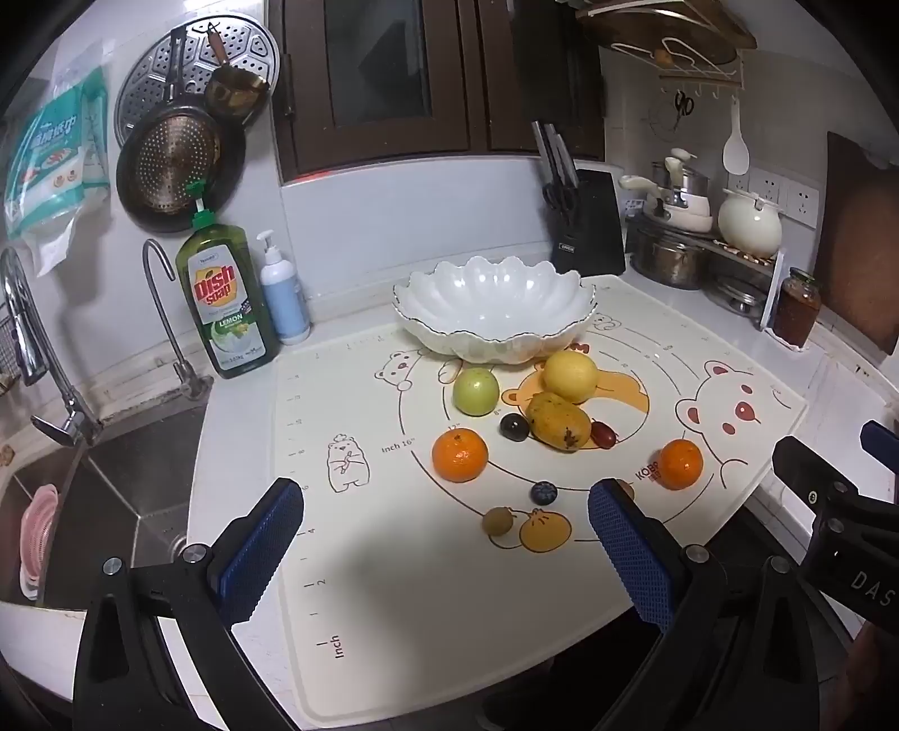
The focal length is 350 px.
**If the pump bottle at (284, 293) tows the blueberry behind it, which way is the pair heading in the image, right or left?**
Left.

**Towing the dish soap bottle at (228, 298) and the blueberry away from the lens together, is the dish soap bottle at (228, 298) the trailing one?**
No.

**With x set to the blueberry's center column, would img[:, x:] contain the pump bottle at (284, 293)'s center?**
No.

**If this photo were printed mirror-reversed across a two-page spread, which page would the dish soap bottle at (228, 298) be on, left or right?**
Right.

